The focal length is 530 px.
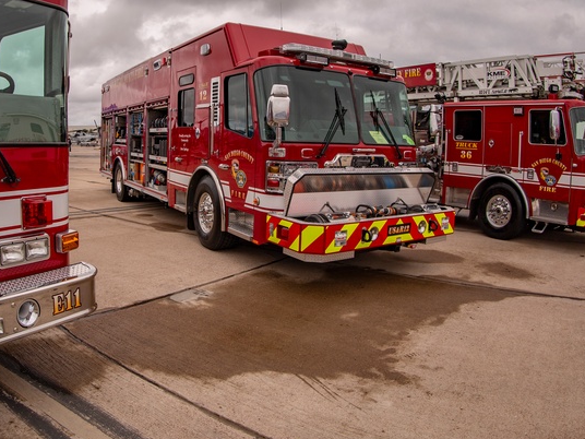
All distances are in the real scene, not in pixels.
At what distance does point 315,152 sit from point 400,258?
2.42m

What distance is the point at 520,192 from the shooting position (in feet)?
32.0

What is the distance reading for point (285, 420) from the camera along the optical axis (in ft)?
11.5

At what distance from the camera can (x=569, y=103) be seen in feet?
30.0

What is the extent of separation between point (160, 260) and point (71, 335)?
2621 mm

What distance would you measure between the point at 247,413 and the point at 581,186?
7560mm

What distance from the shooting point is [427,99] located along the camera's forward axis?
1210 cm

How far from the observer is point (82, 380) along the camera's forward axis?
3.74 metres

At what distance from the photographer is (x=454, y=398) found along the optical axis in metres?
3.97

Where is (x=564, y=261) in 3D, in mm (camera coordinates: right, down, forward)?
(3895, 570, 8476)

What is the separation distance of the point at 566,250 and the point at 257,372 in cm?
701

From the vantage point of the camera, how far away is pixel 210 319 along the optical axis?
5.10 meters

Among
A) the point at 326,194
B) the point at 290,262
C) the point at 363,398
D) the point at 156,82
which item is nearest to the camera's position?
the point at 363,398

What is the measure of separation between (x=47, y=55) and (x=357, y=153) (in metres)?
4.17

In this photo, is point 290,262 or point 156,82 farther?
point 156,82

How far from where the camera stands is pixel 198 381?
3893 millimetres

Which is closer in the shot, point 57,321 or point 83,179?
point 57,321

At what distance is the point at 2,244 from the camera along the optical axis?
336cm

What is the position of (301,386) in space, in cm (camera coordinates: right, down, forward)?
(4, 118, 397)

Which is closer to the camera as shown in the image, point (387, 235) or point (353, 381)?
point (353, 381)

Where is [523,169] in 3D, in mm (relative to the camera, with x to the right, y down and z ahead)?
(3891, -889, 9734)

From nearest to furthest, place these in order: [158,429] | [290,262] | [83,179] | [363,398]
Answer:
[158,429] → [363,398] → [290,262] → [83,179]

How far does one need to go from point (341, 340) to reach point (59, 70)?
128 inches
